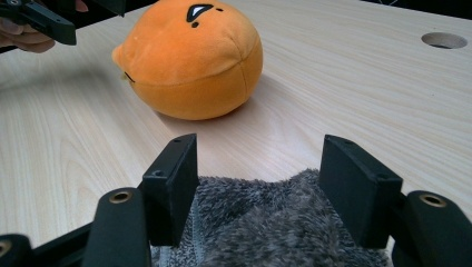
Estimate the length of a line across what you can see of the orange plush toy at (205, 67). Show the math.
Real size ≈ 12.1 cm
Edge pixels: (142, 16), (246, 100)
Size in pixels = √((246 − 142)² + (100 − 16)²) = 134 px
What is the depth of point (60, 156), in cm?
24.0
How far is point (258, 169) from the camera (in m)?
0.203
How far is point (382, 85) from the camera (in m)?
0.267
